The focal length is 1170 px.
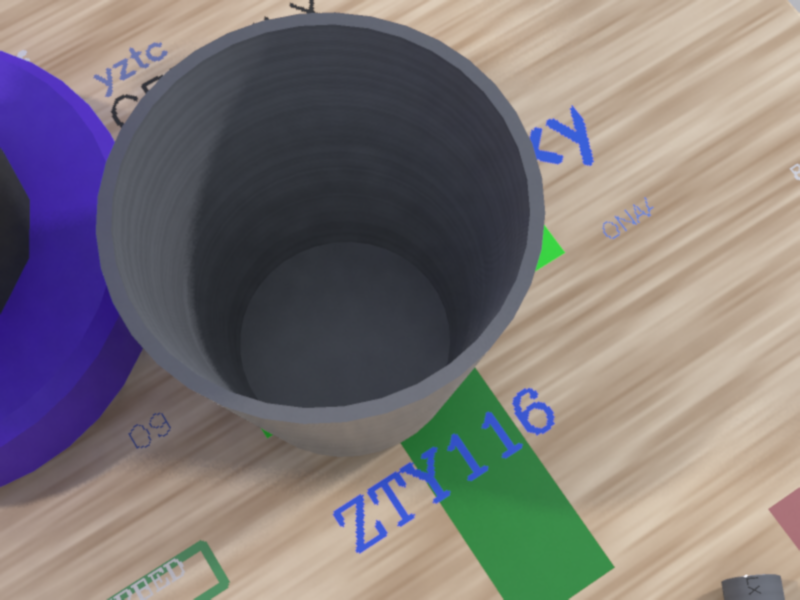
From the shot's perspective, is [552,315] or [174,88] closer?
[174,88]

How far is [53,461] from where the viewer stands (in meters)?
0.31

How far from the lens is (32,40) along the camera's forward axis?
351mm

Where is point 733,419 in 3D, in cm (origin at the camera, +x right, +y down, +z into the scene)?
(8.8, 3.1, 30.9)

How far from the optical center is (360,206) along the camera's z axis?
307 mm

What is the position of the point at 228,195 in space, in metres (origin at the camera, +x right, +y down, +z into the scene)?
(-0.041, -0.025, 0.282)

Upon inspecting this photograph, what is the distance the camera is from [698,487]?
303 mm

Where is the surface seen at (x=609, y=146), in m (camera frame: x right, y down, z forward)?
(0.060, -0.044, 0.337)

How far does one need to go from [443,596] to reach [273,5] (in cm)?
18.1

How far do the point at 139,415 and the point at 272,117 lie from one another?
0.304 ft

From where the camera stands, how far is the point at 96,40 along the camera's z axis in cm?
35.1

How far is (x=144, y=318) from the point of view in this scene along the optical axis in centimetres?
22.8

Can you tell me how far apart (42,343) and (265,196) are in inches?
2.54

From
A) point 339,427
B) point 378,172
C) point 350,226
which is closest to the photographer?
point 339,427

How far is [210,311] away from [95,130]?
0.06 metres

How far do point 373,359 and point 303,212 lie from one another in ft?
0.14

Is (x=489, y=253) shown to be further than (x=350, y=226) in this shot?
No

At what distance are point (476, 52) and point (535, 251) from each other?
0.14 m

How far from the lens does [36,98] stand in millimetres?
304

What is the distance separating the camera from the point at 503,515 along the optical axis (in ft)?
0.99

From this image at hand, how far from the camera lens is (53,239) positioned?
291 millimetres

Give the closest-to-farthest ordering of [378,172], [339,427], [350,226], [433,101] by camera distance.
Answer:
[339,427] → [433,101] → [378,172] → [350,226]
